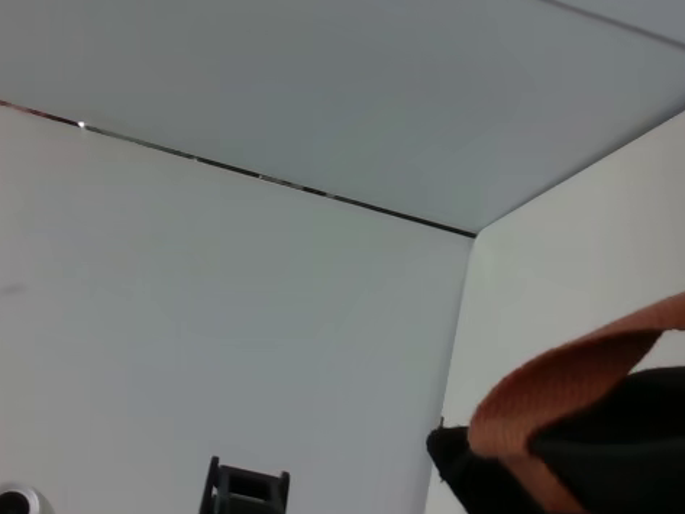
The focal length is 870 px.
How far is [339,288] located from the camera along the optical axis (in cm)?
86.7

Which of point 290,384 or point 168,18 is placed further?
point 290,384

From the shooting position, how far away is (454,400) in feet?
2.746

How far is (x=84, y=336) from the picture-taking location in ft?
2.640

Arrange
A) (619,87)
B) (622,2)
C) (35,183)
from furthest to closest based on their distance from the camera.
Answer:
(35,183) > (619,87) > (622,2)

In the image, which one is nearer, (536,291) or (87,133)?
(536,291)

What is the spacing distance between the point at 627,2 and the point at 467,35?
10.0cm

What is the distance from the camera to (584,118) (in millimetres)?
624

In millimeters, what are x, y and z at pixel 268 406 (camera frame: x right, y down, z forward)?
(-70, 142, 834)

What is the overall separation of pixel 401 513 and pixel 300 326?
0.204m

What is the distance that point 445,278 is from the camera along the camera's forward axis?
0.892 metres

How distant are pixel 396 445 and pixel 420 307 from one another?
138 millimetres

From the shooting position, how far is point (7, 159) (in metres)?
0.814

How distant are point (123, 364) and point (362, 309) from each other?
0.772 feet

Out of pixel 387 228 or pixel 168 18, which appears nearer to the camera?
pixel 168 18

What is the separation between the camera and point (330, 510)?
833mm

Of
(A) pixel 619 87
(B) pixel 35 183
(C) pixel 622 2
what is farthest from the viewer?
(B) pixel 35 183

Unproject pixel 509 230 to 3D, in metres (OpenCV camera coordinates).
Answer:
(0.153, -0.024, 0.811)

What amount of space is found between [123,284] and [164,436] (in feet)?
0.480

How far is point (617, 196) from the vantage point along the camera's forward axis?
0.630 meters

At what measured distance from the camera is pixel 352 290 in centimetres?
86.9

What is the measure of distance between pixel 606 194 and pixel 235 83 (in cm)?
29.3

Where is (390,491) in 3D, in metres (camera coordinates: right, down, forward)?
(0.046, 0.226, 0.848)
